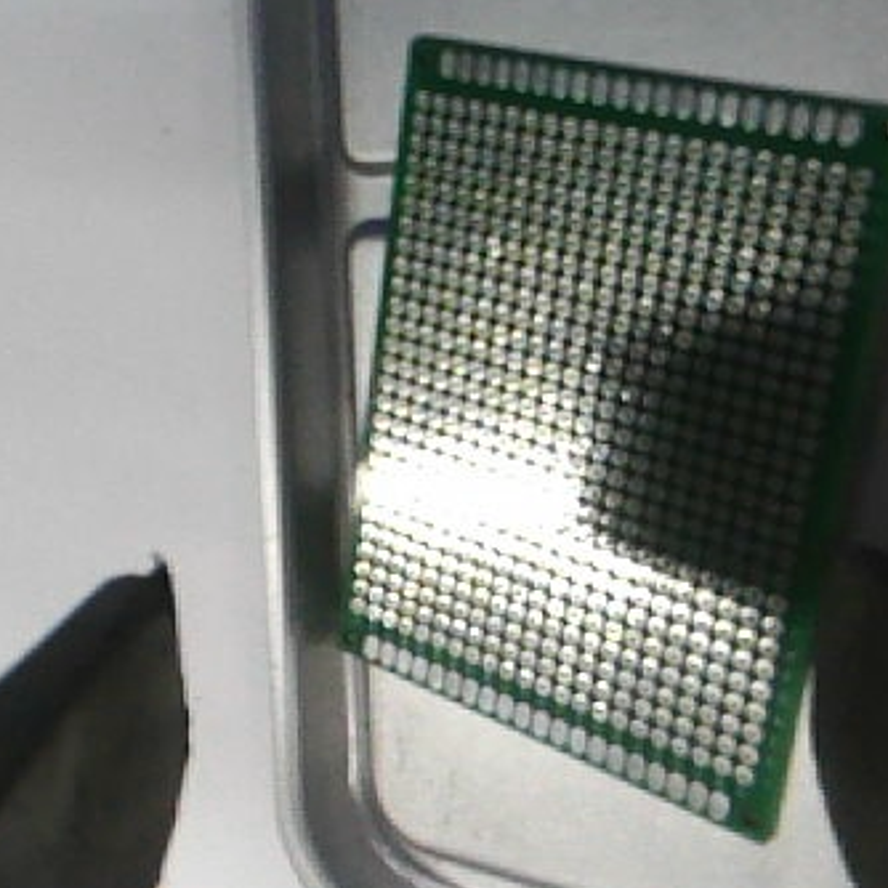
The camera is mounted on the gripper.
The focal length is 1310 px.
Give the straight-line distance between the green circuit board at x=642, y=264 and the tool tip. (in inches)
around 1.9 inches
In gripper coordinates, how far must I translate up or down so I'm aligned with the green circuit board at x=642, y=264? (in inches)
up 1.0 inches
